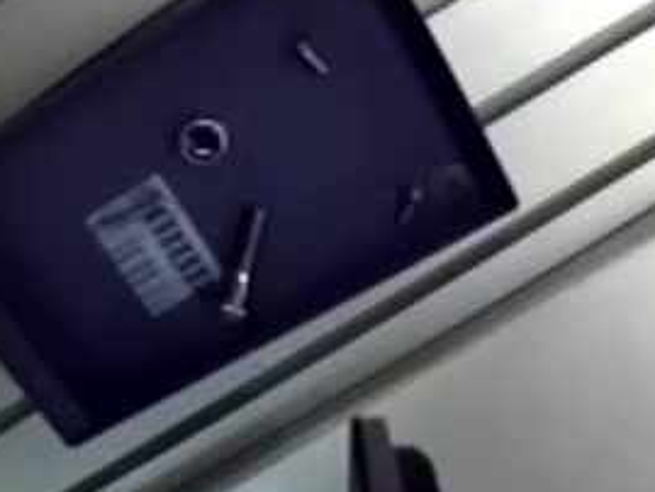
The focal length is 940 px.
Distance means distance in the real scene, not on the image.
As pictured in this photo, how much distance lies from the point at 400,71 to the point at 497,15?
0.045 metres

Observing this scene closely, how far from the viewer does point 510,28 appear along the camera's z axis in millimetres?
356

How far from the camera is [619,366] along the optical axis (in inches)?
15.67

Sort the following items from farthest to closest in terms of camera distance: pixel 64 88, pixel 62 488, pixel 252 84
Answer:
pixel 62 488, pixel 252 84, pixel 64 88

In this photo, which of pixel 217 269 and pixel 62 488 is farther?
pixel 62 488

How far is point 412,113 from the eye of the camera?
1.178ft

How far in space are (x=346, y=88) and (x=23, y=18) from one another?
0.422 ft

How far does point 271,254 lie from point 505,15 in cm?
13.4

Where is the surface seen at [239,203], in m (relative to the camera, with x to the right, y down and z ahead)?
(-0.035, -0.017, 0.369)

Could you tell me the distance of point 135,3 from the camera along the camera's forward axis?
13.56 inches

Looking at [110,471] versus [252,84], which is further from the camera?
[110,471]

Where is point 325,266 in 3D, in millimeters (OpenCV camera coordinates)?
(-1, 8, 379)

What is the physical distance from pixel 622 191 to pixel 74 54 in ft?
0.756

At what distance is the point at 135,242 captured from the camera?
371mm

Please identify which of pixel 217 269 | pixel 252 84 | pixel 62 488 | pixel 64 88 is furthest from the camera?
pixel 62 488

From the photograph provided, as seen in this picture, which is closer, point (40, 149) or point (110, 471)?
point (40, 149)

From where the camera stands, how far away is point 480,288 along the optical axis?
1.294 ft

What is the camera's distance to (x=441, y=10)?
1.158 ft

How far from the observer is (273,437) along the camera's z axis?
412 millimetres

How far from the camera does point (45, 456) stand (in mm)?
411

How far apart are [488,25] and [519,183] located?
0.067 m

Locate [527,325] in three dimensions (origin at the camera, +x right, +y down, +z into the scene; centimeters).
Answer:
(8.5, 3.3, 39.0)

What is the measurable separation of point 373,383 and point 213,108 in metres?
0.138
